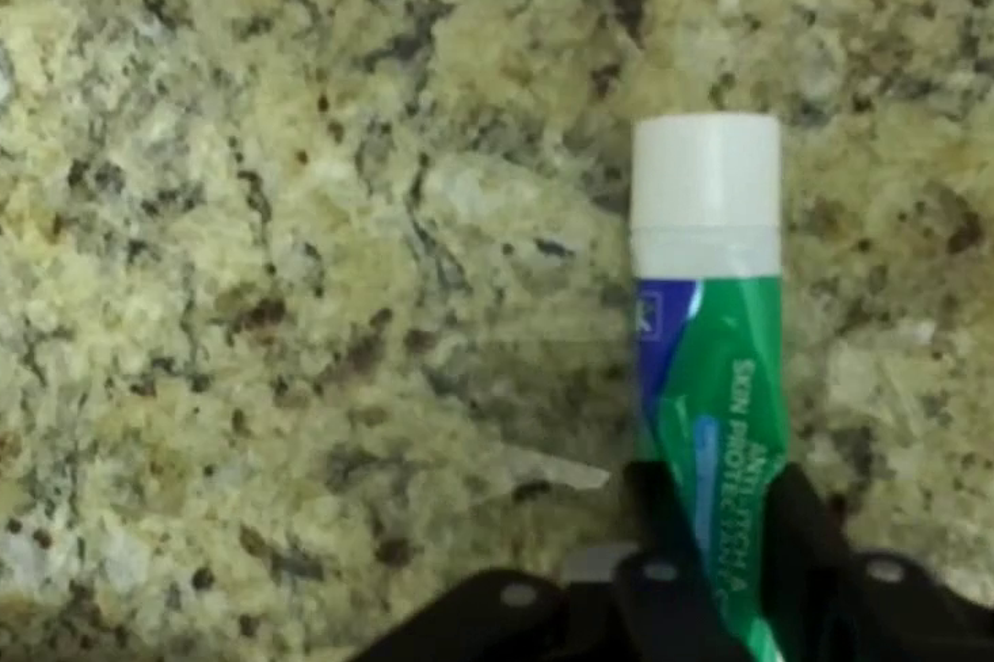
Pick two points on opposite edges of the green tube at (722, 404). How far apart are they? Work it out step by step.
Physical size ≈ 2.3 cm
Endpoints: (639, 407), (784, 403)
Apparent size = √((784 − 639)² + (407 − 403)²) = 145 px
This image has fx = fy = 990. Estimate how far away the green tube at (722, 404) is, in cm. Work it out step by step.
Distance = focal length × physical size / apparent size = 990 × 2.3 / 145 = 15.7 cm
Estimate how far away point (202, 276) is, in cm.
18.7
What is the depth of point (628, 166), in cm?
18.2
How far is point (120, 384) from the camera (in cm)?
18.8
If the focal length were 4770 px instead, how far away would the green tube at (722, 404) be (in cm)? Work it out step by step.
Distance = focal length × physical size / apparent size = 4770 × 2.3 / 145 = 75.7 cm
